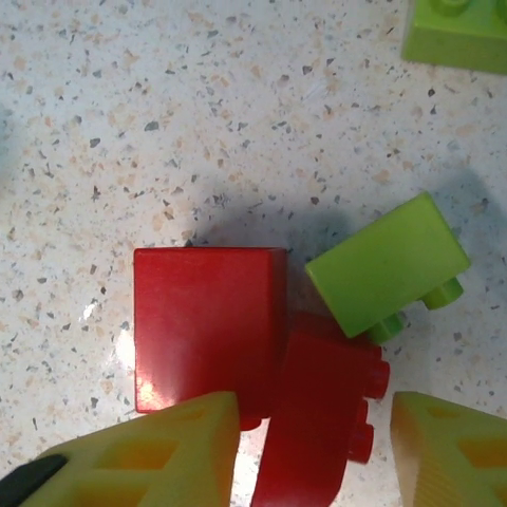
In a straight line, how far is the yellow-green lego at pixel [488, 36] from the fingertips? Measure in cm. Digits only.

9.8

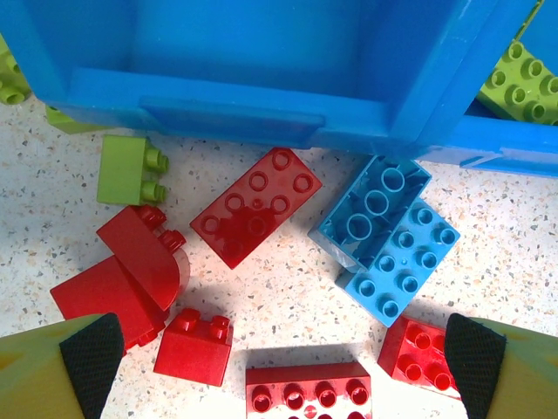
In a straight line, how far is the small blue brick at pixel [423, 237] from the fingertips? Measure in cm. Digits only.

11.5

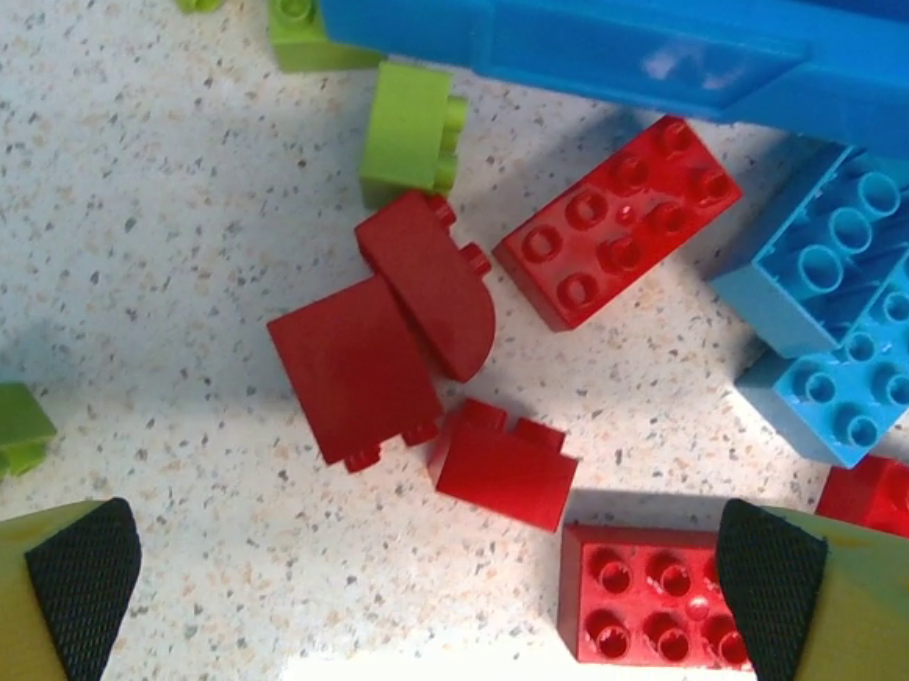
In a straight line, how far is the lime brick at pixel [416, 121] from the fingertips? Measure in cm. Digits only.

10.3

